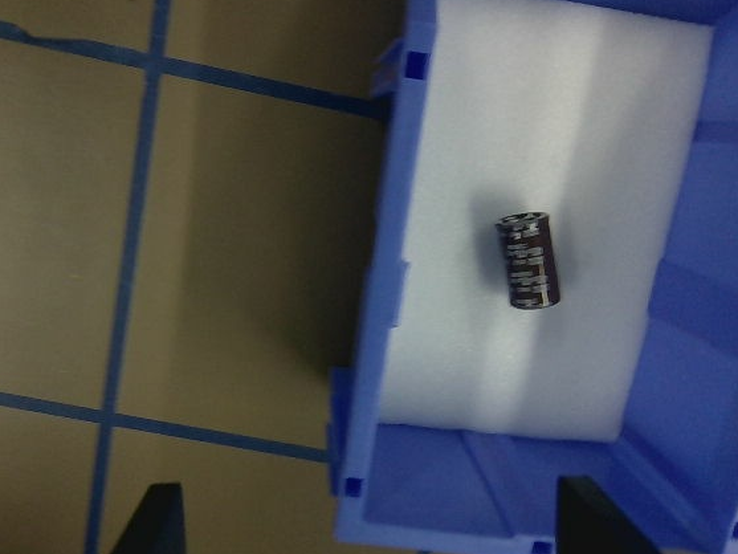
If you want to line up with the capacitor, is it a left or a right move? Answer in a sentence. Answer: The side of the gripper that the capacitor is on is the right.
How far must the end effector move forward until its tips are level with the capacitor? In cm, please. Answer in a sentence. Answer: The axial distance from the jaws to the capacitor is 21.2 centimeters.
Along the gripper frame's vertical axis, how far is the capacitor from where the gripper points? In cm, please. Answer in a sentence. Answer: The up/down offset of the capacitor from the tool axis, in the gripper's own frame, is 5.9 centimeters up.
